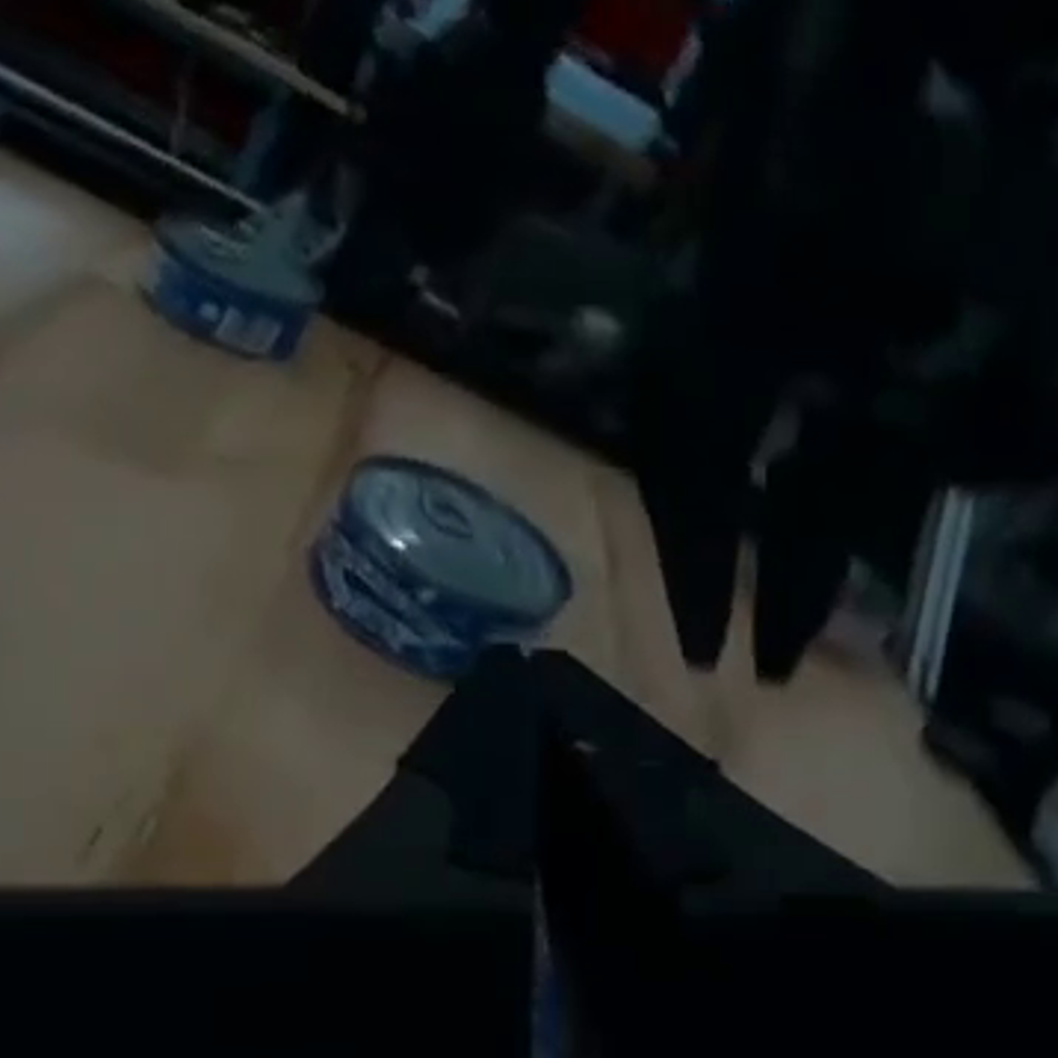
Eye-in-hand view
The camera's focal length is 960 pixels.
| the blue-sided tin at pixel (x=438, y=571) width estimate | 7.3 centimeters |
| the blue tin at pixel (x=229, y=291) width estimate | 7.4 centimeters |
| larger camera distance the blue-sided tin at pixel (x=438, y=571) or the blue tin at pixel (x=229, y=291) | the blue tin |
